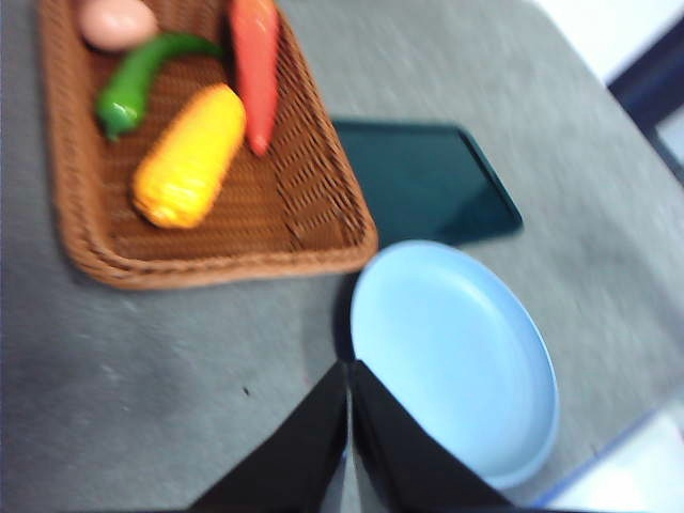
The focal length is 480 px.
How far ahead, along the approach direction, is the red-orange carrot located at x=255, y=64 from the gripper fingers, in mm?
332 mm

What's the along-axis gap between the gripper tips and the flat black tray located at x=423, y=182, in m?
0.410 m

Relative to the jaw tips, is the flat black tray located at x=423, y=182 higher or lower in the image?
higher

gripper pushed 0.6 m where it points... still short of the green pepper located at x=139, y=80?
no

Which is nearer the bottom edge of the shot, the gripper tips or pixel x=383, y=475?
pixel x=383, y=475

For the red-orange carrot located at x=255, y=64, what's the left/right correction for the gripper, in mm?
left by 80 mm

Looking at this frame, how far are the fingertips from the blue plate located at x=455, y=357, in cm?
30.9 cm

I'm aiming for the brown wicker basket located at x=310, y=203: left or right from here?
left

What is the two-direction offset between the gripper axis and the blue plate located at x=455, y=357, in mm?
right by 89 mm, down by 154 mm

